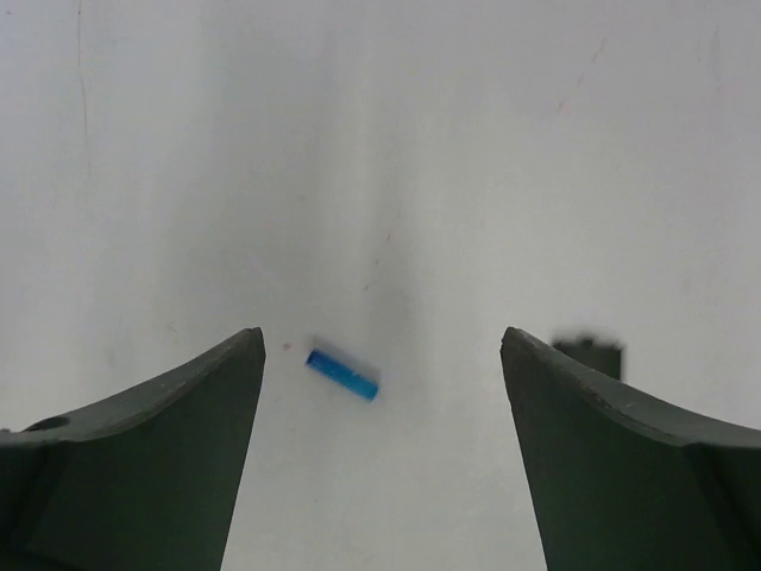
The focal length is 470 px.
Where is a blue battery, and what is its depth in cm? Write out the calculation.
Position in the image: (321, 362)
Opposite edges: (309, 355), (376, 393)
Apparent size = √((376 − 309)² + (393 − 355)²) = 77 px
Actual size ≈ 4.4 cm
Distance from the camera = focal length × actual size ÷ apparent size = 470 × 4.4 ÷ 77 = 26.9 cm
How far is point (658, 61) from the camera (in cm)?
28.0
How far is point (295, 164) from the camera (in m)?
0.281
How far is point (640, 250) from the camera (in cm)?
26.8
